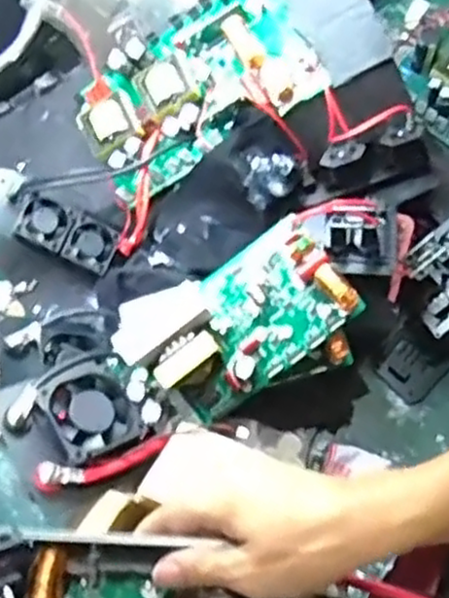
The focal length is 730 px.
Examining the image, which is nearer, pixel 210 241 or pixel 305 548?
pixel 305 548

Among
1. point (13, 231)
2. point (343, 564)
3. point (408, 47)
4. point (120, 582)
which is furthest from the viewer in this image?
point (408, 47)

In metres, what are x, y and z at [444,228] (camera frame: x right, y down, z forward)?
(0.201, -0.065, 0.653)

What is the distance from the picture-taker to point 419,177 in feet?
2.17

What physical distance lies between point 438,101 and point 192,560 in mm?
512

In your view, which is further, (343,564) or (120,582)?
(120,582)

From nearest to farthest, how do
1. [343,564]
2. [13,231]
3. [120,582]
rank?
1. [343,564]
2. [120,582]
3. [13,231]

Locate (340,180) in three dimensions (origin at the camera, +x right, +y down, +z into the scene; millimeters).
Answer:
(104, -106, 645)

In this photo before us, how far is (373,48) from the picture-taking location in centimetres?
61.5

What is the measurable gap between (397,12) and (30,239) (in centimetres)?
47.6

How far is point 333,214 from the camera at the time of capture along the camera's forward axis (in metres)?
0.59

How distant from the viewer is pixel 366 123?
1.995ft

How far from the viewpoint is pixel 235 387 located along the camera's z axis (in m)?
0.57

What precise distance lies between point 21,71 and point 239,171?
35.7cm

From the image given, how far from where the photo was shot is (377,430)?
0.64 m

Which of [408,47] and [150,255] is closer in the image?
[150,255]

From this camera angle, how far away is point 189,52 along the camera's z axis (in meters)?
0.65

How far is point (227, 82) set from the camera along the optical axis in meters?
0.64

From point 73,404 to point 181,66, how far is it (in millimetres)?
314

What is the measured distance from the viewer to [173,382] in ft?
1.74

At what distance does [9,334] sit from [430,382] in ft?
1.23

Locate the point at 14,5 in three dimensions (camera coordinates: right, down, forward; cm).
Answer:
(-20.1, -28.1, 70.4)

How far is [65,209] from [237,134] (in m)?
0.16
